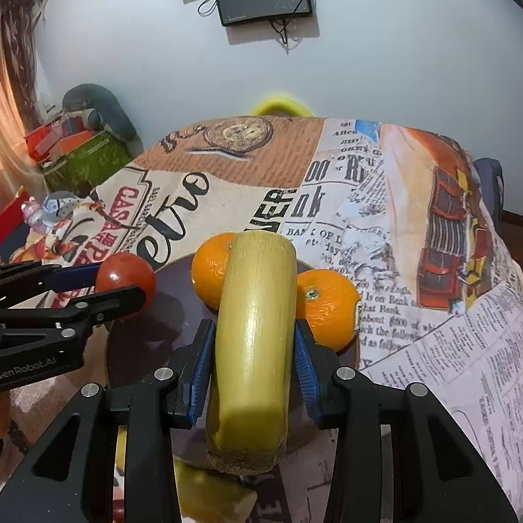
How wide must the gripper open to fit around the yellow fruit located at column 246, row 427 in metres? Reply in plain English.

A grasp on the yellow fruit located at column 246, row 427 requires a jaw opening of about 0.032 m.

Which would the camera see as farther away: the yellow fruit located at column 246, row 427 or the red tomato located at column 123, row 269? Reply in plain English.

Between the red tomato located at column 123, row 269 and the yellow fruit located at column 246, row 427, the one that lies farther from the camera is the red tomato.

